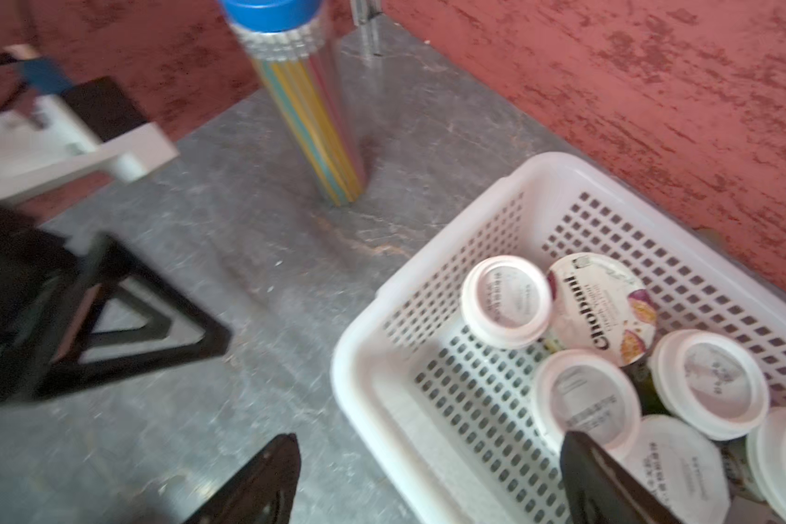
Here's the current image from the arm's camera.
- jaw tip to the blue cap seen at 261,20 distance: 25.2 cm
- the white-lidded cup seen at 584,397 side relative to gripper (left/right): right
- distance, fingertips to the basket seen at 432,392: 21.2 cm
- the white-lidded cup seen at 584,397 camera range: 22.4 cm
- tool tip to the wider foil-lidded Chobani cup seen at 603,309 along axis: 16.6 cm
